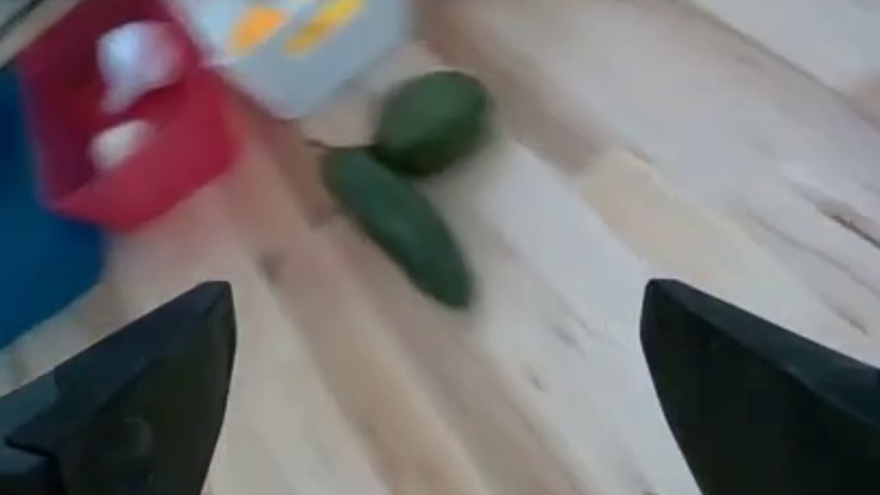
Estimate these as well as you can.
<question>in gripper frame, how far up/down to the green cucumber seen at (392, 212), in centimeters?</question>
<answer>9 down</answer>
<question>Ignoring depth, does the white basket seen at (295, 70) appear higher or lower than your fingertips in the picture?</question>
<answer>higher</answer>
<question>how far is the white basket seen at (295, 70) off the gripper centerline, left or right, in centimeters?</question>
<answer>6 left</answer>
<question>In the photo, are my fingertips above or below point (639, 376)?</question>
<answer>above</answer>
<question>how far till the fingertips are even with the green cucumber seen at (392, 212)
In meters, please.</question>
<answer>0.27</answer>
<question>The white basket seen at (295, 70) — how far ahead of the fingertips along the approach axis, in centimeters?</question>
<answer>36</answer>
